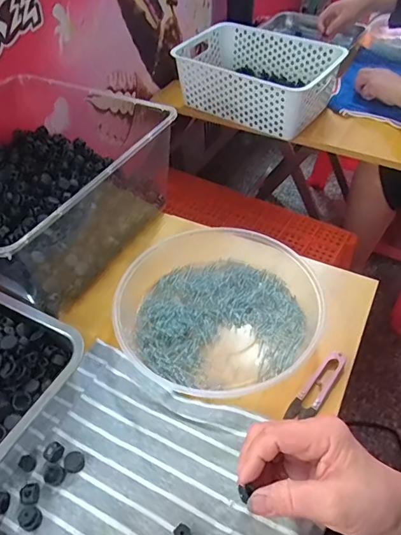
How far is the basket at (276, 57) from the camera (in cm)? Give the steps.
Edge pixels: (170, 54), (332, 95)
Real span ≈ 34.9 cm
Span in the image = √((332 - 170)² + (95 - 54)²) = 167 px
Focal length ≈ 420 px
Depth = focal length · real span / span in the image = 420 · 34.9 / 167 = 87.8 cm
